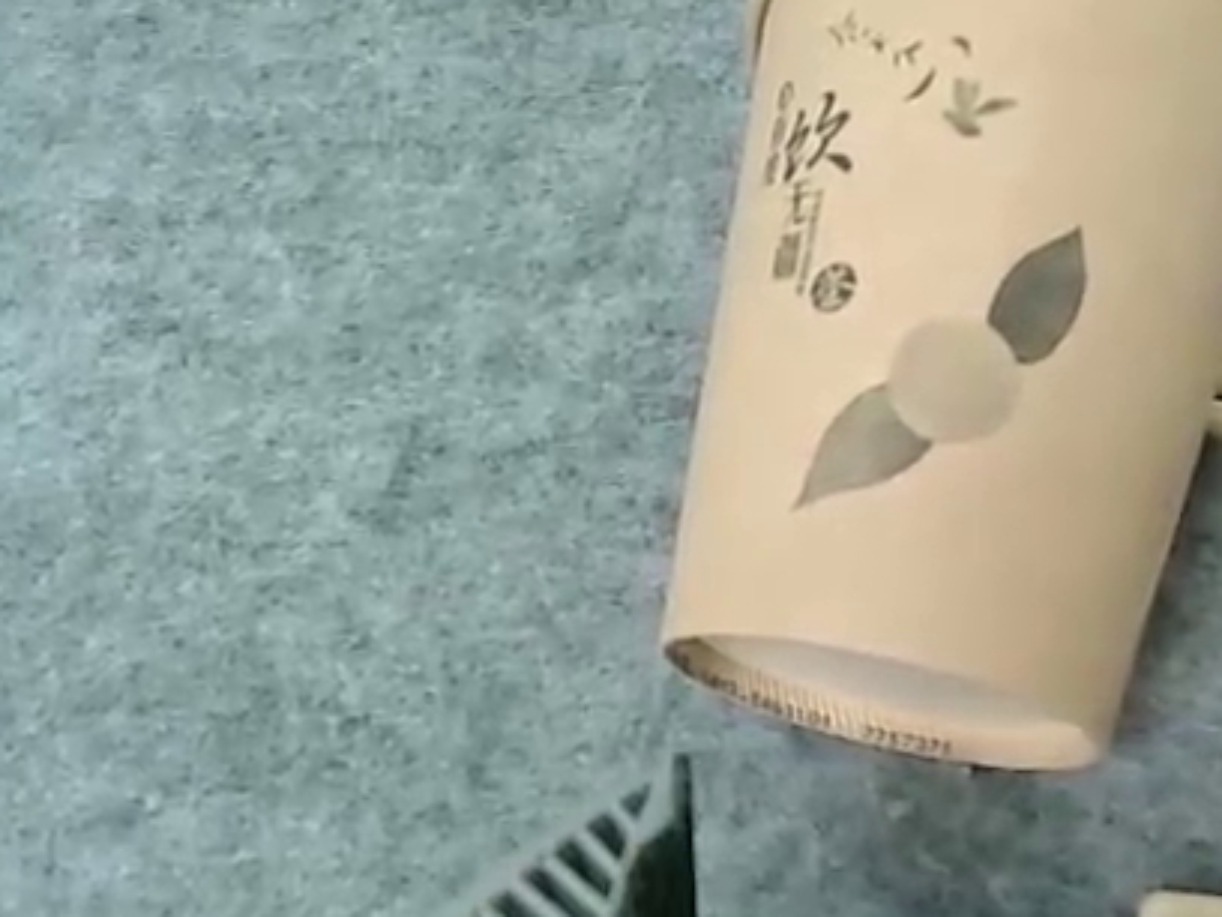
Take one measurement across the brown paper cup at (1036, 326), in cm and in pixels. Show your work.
True span ≈ 5.3 cm
Edges: (729, 247), (1213, 372)
Span in pixels = √((1213 − 729)² + (372 − 247)²) = 500 px
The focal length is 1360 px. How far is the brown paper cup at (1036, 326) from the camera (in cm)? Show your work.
Depth = focal length × true span / span in pixels = 1360 × 5.3 / 500 = 14.4 cm
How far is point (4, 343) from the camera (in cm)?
19.8
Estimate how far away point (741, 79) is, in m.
0.205
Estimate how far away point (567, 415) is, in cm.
18.5
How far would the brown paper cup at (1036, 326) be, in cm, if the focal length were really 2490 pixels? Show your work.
Depth = focal length × true span / span in pixels = 2490 × 5.3 / 500 = 26.4 cm
